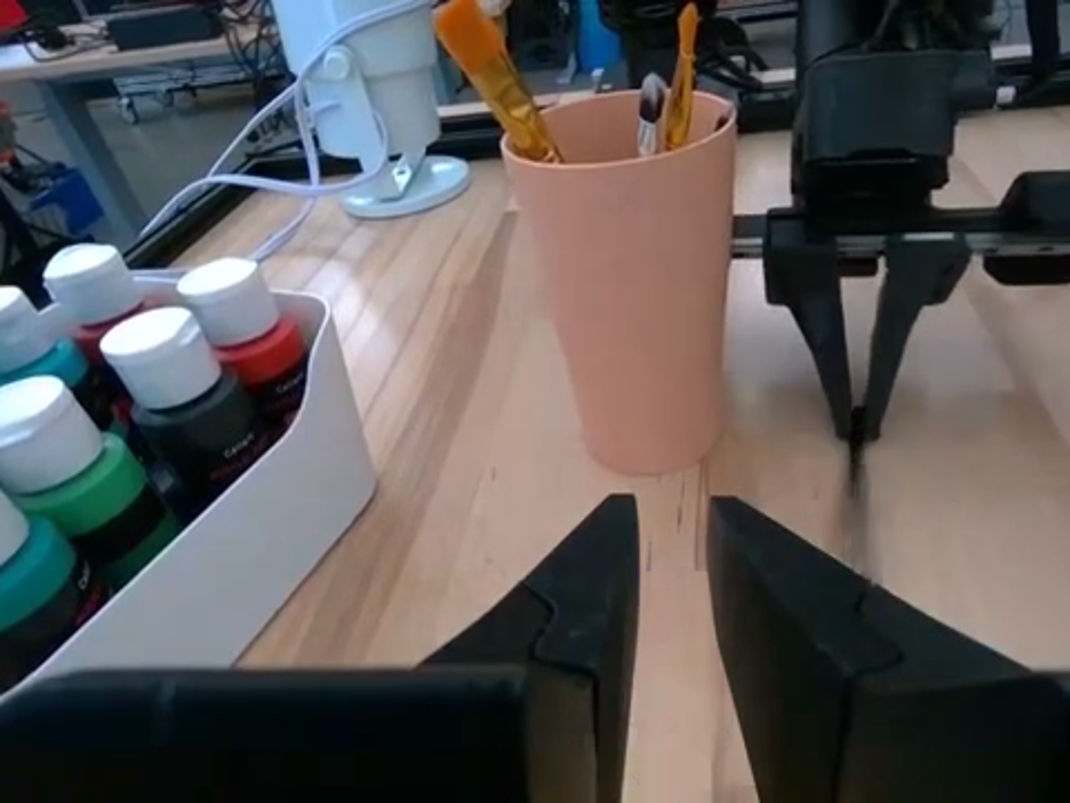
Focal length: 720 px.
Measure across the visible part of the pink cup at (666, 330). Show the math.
True size ≈ 14.1 cm
Opposite edges: (608, 95), (699, 459)
Size in pixels = sqrt((699 - 608)^2 + (459 - 95)^2) = 375 px
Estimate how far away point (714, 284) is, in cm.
25.1
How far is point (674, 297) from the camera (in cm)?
24.0
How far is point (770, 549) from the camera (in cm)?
8.4
